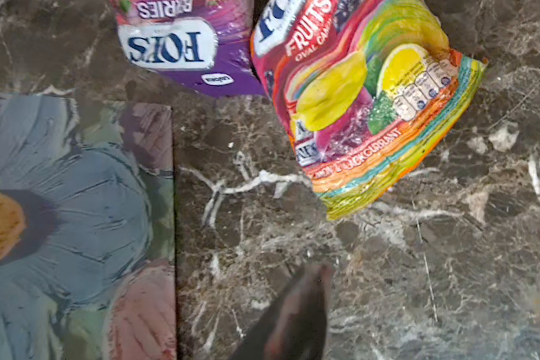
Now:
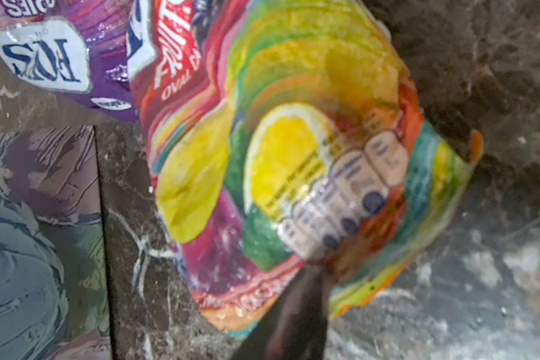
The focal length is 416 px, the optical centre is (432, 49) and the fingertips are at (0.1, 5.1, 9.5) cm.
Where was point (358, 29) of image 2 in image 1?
[429, 18]
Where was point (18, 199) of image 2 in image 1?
[128, 148]
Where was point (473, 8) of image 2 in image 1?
[475, 17]
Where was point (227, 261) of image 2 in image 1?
[352, 132]
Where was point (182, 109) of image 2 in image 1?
[314, 64]
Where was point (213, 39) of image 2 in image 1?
[352, 21]
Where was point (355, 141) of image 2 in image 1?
[435, 59]
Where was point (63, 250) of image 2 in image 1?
[150, 192]
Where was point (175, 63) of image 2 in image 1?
[303, 42]
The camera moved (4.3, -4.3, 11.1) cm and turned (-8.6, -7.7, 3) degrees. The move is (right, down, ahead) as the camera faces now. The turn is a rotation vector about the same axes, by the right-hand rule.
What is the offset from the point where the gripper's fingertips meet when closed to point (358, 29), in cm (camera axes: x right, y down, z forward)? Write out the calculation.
Match in image 1: (429, 18)
Lens distortion: small
With the camera's turn undone = (429, 18) rotated by (8.6, 7.7, -3) degrees = (483, -48)
Disparity in x = 483 - 358 = 125 px
Pixels from centre = 483 - 432 = 51 px
Depth = (focal length * move right - pixels from centre * move ahead) / disparity = (416 * 4.3 - 51 * 11.1) / 125 = (1788.8 - 566.1) / 125 = 1222.7 / 125 = 9.8 cm
Right of the camera = (x - centre x) * depth / focal length = (358 - 432) * 9.8 / 416 = -1.7 cm
Down from the camera = (y - centre y) * depth / focal length = (29 - 49) * 9.8 / 416 = -0.5 cm
From the fingertips = (right, down, depth) - fingertips = (-1.7, -0.5, 9.8) - (0.1, 5.1, 9.5) = (-1.8, -5.6, 0.3) cm
Would the fingertips close on that exact spot? no
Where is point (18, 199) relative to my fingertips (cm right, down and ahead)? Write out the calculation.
Match in image 1: (128, 148)
Lens distortion: small
With the camera's turn undone = (128, 148) rotated by (8.6, 7.7, -3) degrees = (216, 91)
Disparity in x = 216 - 18 = 198 px
Pixels from centre = 216 - 432 = -216 px
Depth = (focal length * move right - pixels from centre * move ahead) / disparity = (416 * 4.3 - (-216) * 11.1) / 198 = (1788.8 - (-2397.6)) / 198 = 4186.4 / 198 = 21.1 cm
Right of the camera ≈ -21.1 cm
Down from the camera ≈ 7.2 cm
From the fingertips = (right, down, depth) - fingertips = (-21.1, 7.2, 21.1) - (0.1, 5.1, 9.5) = (-21.2, 2.1, 11.6) cm
Would the fingertips close on that exact spot? no
